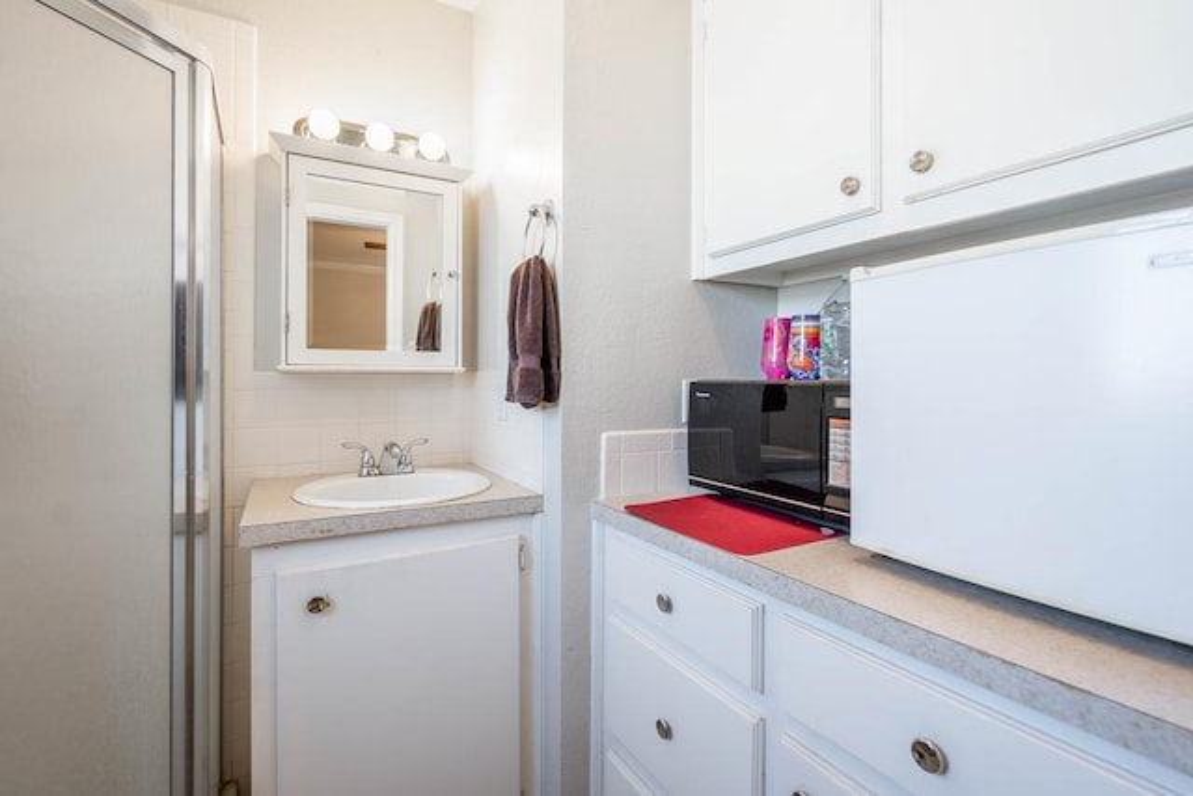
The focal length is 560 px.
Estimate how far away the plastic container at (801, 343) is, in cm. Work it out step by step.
Endpoints: (803, 314), (803, 380)
Physical span ≈ 16.4 cm
Span in pixels = 380 - 314 = 66 px
Distance from the camera = focal length * physical span / span in pixels = 560 * 16.4 / 66 = 139.2 cm
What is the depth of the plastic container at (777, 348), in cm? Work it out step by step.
Endpoints: (776, 316), (774, 381)
Physical span ≈ 17.3 cm
Span in pixels = sqrt((776 - 774)^2 + (381 - 316)^2) = 65 px
Distance from the camera = focal length * physical span / span in pixels = 560 * 17.3 / 65 = 149.0 cm
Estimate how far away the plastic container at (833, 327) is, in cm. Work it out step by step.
Endpoints: (841, 277), (840, 379)
Physical span ≈ 25.0 cm
Span in pixels = sqrt((841 - 840)^2 + (379 - 277)^2) = 102 px
Distance from the camera = focal length * physical span / span in pixels = 560 * 25.0 / 102 = 137.3 cm
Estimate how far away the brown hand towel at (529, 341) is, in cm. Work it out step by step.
Endpoints: (536, 255), (533, 408)
Physical span ≈ 37.1 cm
Span in pixels = sqrt((536 - 533)^2 + (408 - 255)^2) = 153 px
Distance from the camera = focal length * physical span / span in pixels = 560 * 37.1 / 153 = 135.8 cm
